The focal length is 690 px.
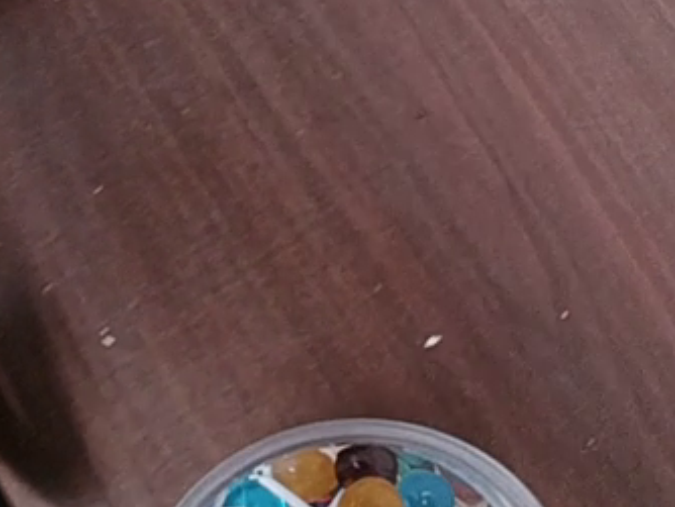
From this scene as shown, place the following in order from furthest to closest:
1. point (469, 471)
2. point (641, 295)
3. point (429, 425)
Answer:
point (641, 295)
point (429, 425)
point (469, 471)

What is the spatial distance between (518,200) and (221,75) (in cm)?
12.5

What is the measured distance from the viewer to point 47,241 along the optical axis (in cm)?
23.1

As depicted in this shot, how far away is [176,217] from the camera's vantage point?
240 millimetres

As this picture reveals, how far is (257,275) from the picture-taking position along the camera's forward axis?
23.9 centimetres

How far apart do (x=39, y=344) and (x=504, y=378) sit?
0.165 meters

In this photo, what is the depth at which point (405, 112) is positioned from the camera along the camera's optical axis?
0.262 m

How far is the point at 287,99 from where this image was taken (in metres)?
0.257

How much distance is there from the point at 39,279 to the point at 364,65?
14.8 cm

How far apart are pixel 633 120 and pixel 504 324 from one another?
0.112m

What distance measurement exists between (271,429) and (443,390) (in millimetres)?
61

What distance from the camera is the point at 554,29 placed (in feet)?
0.926

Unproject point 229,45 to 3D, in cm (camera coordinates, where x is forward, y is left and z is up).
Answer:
(25.9, 4.3, 8.2)

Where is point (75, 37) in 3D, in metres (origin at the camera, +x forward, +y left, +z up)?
(0.252, 0.106, 0.085)

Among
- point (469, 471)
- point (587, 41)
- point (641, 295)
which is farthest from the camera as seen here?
point (587, 41)

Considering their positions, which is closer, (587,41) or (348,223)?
(348,223)

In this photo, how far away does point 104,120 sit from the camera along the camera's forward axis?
0.245 m

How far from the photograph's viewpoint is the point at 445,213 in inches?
9.98

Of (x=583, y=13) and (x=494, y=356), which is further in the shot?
(x=583, y=13)

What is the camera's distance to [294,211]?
0.807ft

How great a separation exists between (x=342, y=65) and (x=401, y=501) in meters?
0.190

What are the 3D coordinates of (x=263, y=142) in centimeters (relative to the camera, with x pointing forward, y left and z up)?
(25.1, 2.7, 4.1)

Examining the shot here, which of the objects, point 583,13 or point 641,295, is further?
point 583,13
